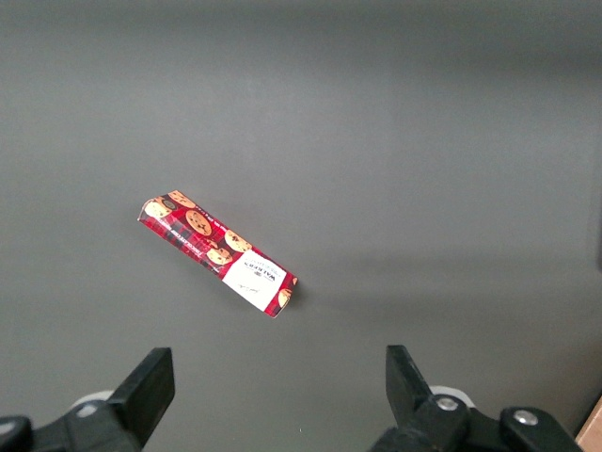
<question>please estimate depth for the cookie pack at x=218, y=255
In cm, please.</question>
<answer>49.7 centimeters.</answer>
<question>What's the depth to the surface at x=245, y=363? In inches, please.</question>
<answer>23.3 inches.</answer>
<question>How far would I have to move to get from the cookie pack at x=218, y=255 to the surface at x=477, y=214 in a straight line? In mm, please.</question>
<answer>385 millimeters.</answer>
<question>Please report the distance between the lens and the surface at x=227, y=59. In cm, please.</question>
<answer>51.2 centimeters.</answer>
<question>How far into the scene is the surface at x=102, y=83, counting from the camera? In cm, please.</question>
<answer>51.8 centimeters.</answer>
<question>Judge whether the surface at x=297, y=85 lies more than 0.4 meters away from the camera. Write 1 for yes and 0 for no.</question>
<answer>1</answer>
